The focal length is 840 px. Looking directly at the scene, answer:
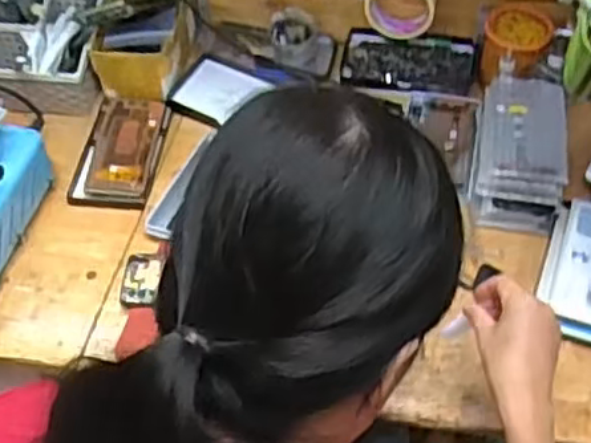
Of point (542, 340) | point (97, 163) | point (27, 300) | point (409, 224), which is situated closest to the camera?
point (409, 224)

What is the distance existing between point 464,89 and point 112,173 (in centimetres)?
45.7

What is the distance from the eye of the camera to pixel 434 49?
1.09 m

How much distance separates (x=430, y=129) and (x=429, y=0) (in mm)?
159

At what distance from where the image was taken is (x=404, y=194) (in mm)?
419

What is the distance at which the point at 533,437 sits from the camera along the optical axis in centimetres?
66.3

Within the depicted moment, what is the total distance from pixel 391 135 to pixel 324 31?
2.553ft

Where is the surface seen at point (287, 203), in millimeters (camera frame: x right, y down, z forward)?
(-4, -9, 412)

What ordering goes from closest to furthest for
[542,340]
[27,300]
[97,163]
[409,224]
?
[409,224]
[542,340]
[27,300]
[97,163]

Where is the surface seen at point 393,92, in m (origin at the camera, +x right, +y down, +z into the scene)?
(0.126, -0.166, 1.071)

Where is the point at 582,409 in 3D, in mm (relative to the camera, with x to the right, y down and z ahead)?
(283, 186, 816)

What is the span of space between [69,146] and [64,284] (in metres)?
0.19

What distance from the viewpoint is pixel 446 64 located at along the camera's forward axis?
3.566 feet

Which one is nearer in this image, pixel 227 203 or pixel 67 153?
pixel 227 203

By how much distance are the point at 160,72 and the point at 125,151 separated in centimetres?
10.8

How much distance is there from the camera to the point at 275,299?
417 millimetres

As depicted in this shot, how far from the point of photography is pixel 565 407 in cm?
81.8

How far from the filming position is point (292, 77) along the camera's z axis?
112.0 centimetres

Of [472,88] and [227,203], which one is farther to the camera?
[472,88]

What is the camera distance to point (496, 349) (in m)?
0.69

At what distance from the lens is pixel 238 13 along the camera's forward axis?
113.0 centimetres

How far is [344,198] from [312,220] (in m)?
0.02

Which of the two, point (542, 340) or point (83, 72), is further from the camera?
point (83, 72)
